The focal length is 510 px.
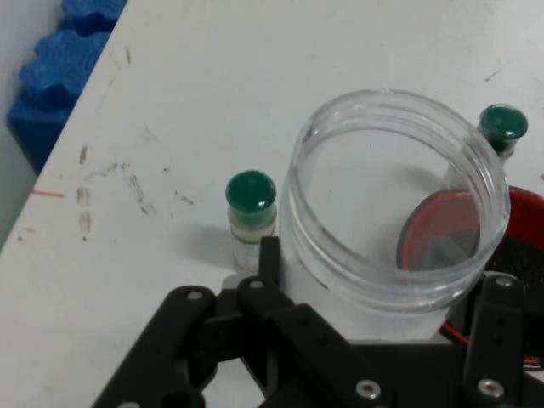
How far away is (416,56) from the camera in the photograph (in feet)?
1.993

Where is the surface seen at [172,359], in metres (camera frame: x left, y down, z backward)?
(0.022, 0.035, -0.114)

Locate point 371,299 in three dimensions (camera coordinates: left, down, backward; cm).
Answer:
(-2.8, 2.8, -14.7)

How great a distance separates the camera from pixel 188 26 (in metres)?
0.638

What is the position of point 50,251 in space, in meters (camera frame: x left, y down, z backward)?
(0.194, 0.042, -0.454)

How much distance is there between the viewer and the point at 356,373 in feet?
0.326

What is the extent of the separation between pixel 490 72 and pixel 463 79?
0.115 feet

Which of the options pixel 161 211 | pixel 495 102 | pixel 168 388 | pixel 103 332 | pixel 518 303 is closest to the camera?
pixel 168 388

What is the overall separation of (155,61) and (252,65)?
0.370 ft

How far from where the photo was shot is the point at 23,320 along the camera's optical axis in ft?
1.369

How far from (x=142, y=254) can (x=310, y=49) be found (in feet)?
1.058

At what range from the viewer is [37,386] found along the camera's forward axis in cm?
38.7

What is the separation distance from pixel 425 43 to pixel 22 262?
1.634 ft

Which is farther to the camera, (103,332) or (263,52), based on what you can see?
(263,52)

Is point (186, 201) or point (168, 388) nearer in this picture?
point (168, 388)

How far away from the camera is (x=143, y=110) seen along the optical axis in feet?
1.819

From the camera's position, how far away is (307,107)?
0.558 meters

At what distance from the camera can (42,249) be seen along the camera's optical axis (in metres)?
0.456

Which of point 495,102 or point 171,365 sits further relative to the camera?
point 495,102

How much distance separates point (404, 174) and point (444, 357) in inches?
3.16

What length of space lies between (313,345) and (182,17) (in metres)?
0.614

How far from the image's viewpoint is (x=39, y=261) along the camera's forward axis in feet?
1.473

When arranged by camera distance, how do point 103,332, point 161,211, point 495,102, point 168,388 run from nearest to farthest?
point 168,388, point 103,332, point 161,211, point 495,102
